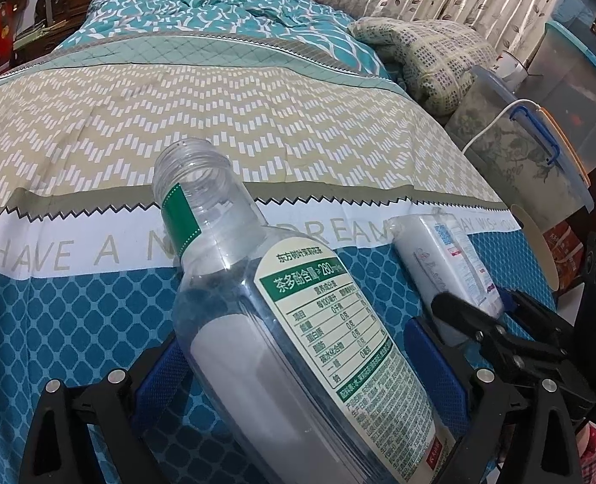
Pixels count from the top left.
Operator: i need the depth for the pack at (445, 263)
Answer in a sentence.
Robot: It's roughly 15.1 centimetres from the lens.
Operator: i need the depth for pixel (362, 144)
Answer in a sentence.
Robot: It's roughly 27.1 centimetres from the lens.
Operator: i need the depth for pixel (418, 189)
Answer in a sentence.
Robot: It's roughly 25.8 centimetres from the lens.
Operator: i need the depth for pixel (212, 436)
Answer in a sentence.
Robot: It's roughly 8.7 centimetres from the lens.
Operator: i need the depth for the pillow at (428, 54)
Answer in a sentence.
Robot: It's roughly 49.0 centimetres from the lens.
Operator: i need the depth for pixel (249, 289)
Answer in a sentence.
Robot: It's roughly 6.8 centimetres from the lens.
